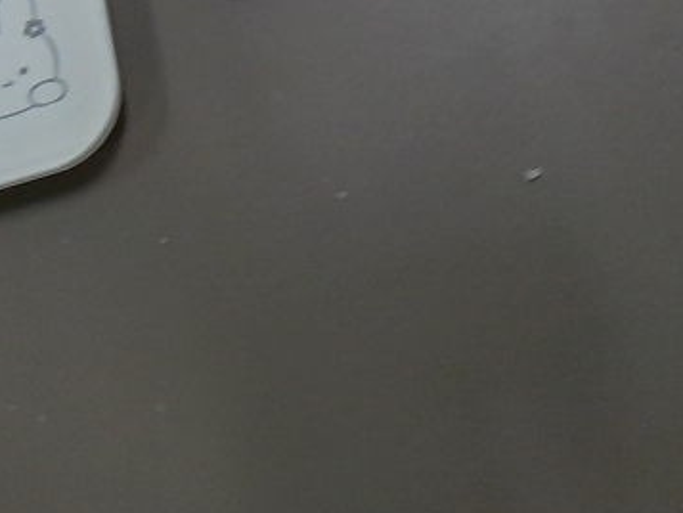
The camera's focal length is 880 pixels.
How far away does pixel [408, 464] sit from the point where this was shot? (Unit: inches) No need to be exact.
14

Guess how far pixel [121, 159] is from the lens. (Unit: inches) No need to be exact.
15

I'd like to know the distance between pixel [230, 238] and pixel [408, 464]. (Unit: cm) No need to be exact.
12

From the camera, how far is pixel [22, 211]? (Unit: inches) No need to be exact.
15

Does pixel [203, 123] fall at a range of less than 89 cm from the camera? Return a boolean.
true

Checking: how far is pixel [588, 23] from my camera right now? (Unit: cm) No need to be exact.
35

